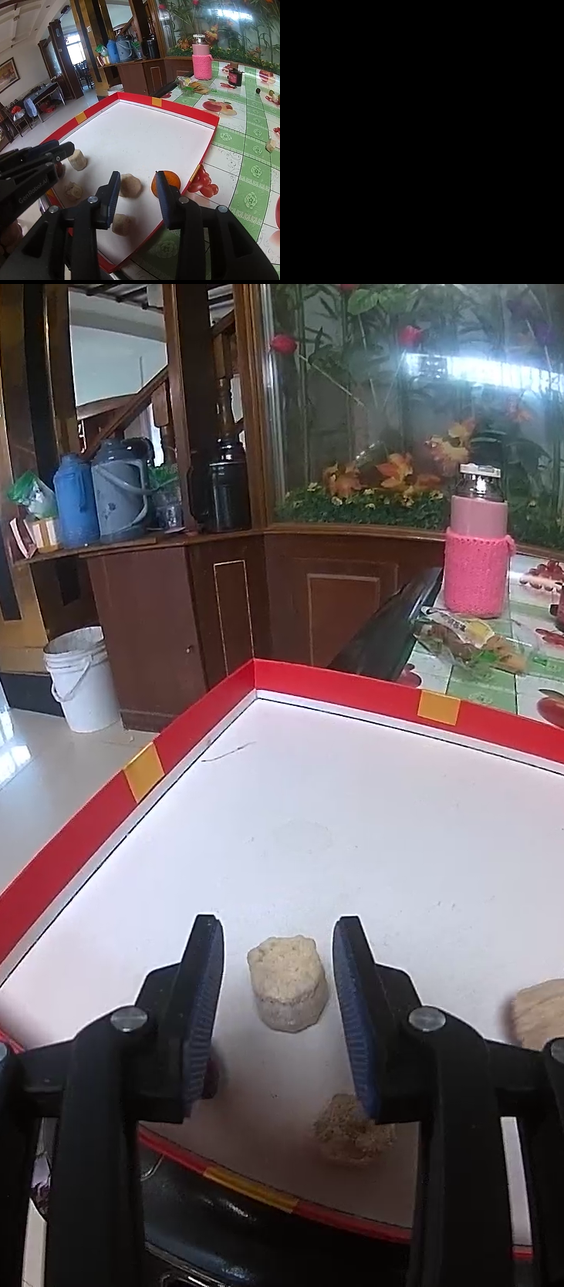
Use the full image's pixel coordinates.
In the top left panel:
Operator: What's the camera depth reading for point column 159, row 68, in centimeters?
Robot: 133.9
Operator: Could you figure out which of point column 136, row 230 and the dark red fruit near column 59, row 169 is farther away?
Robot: dark red fruit near column 59, row 169
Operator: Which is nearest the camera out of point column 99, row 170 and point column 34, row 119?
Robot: point column 99, row 170
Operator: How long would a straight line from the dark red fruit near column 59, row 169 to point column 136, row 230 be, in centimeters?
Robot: 15.2
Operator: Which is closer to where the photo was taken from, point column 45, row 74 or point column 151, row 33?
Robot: point column 151, row 33
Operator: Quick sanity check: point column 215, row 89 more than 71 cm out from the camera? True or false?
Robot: False
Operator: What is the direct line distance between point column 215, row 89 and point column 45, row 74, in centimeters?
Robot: 524.3
